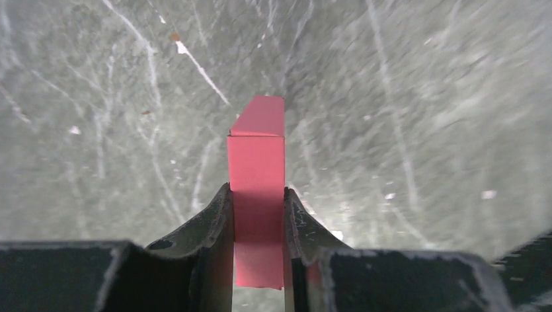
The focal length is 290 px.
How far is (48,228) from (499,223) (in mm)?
577

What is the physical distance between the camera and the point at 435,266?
0.033 m

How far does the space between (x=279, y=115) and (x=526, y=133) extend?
0.298 m

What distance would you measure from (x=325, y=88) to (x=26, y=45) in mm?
374

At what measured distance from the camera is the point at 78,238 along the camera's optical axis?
0.390m

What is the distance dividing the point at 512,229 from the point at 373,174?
16.8 centimetres

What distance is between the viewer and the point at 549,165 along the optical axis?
0.306 meters

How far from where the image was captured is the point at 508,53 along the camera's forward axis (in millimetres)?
293

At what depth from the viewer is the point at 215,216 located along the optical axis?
0.328 ft

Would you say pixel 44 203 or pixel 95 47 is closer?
pixel 95 47

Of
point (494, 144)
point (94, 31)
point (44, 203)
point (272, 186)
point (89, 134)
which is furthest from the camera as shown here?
point (44, 203)

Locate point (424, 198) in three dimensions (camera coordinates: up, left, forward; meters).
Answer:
(-0.049, -0.171, 0.327)

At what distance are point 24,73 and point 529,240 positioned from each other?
25.23 inches

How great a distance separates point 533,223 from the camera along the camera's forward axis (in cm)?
31.7

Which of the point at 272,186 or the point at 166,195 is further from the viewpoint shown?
the point at 166,195

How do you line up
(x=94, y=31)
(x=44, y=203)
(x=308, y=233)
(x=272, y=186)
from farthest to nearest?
(x=44, y=203), (x=94, y=31), (x=272, y=186), (x=308, y=233)

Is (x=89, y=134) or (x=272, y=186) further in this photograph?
(x=89, y=134)

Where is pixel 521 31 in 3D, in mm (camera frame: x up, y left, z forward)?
(126, -249, 289)

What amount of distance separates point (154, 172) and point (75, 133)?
0.116 m

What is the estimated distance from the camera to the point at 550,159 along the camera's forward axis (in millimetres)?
305

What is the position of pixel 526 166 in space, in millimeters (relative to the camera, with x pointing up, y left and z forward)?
(-12, -273, 308)

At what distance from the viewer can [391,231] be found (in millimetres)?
337

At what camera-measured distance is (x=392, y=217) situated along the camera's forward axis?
33.4 centimetres
